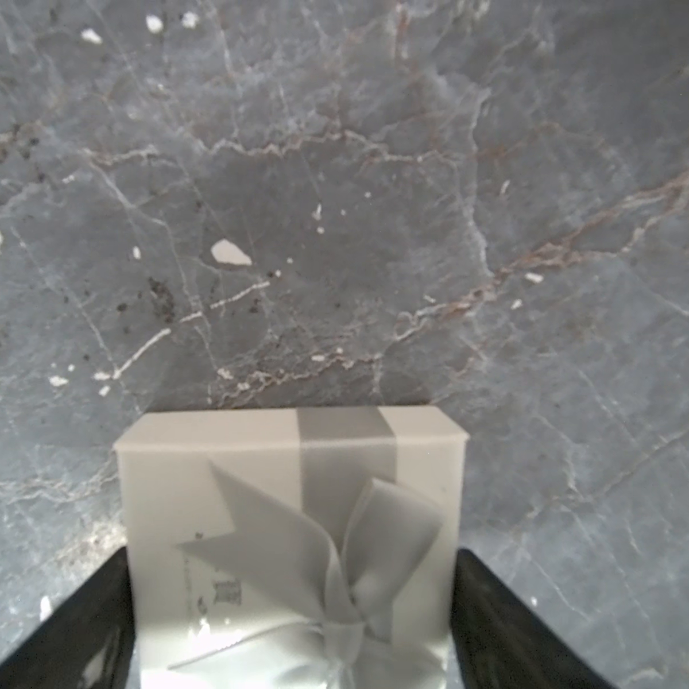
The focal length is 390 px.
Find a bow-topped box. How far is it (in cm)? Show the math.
Location: (249, 592)
Endpoints: (128, 547), (456, 547)
Size in pixels = 456 - 128 = 328 px
Real size: about 6.9 cm
Depth = focal length * real size / size in pixels = 390 * 6.9 / 328 = 8.2 cm
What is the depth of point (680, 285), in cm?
10.0
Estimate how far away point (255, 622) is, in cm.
8.2
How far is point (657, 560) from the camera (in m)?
0.114
